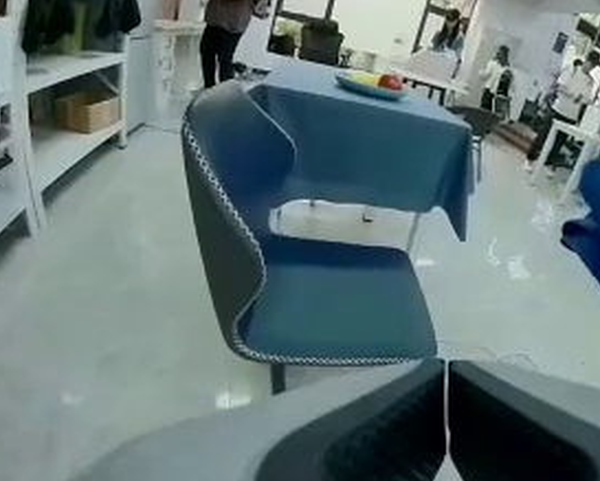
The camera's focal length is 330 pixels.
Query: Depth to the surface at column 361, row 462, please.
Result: 74mm
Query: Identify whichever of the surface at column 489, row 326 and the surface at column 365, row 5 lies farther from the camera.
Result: the surface at column 365, row 5
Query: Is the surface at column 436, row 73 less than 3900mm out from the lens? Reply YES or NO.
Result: YES
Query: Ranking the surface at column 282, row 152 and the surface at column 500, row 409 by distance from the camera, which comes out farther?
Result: the surface at column 282, row 152
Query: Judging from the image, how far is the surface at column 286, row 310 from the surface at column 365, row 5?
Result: 5653mm
